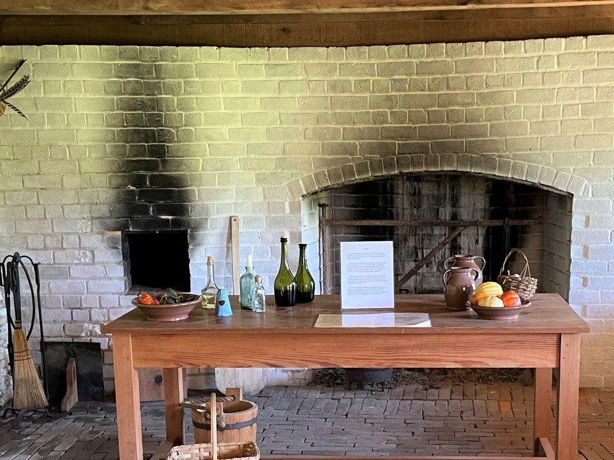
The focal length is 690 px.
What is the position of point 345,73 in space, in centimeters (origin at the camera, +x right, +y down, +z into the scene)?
(29, -111, 489)

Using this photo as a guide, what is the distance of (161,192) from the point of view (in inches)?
201

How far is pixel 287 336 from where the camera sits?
3.22m

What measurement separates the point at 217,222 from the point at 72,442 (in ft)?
5.69

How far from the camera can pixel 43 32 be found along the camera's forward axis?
515 centimetres

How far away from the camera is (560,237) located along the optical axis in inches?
199

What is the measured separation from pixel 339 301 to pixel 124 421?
1.24m

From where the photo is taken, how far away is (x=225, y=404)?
3.72 meters

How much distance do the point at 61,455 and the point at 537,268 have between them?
3.69 metres

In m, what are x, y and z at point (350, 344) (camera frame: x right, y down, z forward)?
(0.21, 0.54, 3.20)

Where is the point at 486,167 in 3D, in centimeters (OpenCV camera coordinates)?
(130, -45, 484)

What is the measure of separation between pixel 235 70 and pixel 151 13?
29.6 inches

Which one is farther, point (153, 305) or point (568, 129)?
point (568, 129)

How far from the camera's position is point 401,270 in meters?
5.56

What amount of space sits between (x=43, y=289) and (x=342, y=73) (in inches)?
107

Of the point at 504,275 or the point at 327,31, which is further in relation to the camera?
the point at 327,31

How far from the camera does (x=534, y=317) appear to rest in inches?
127

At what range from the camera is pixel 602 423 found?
14.1ft

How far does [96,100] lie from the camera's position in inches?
198

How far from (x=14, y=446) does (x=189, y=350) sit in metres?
1.85

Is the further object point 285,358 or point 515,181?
point 515,181
